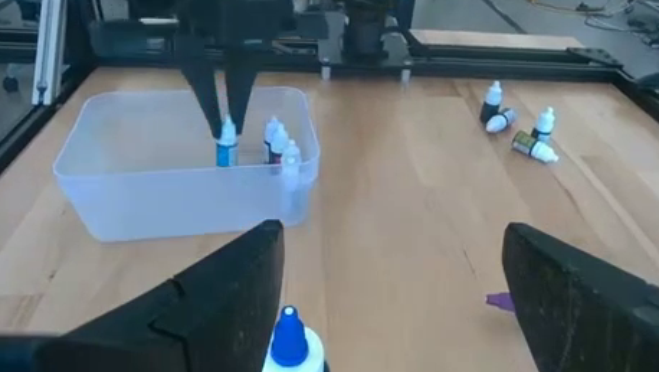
Q: Say which is more distant from the camera: the spot at pixel (187, 103) or the spot at pixel (65, 98).
A: the spot at pixel (65, 98)
Q: Say which is more distant from the camera: the spot at pixel (623, 306) or the spot at pixel (233, 9).
A: the spot at pixel (233, 9)
Q: Say which is more distant from the camera: the spot at pixel (171, 266) or the spot at pixel (95, 90).
A: the spot at pixel (95, 90)
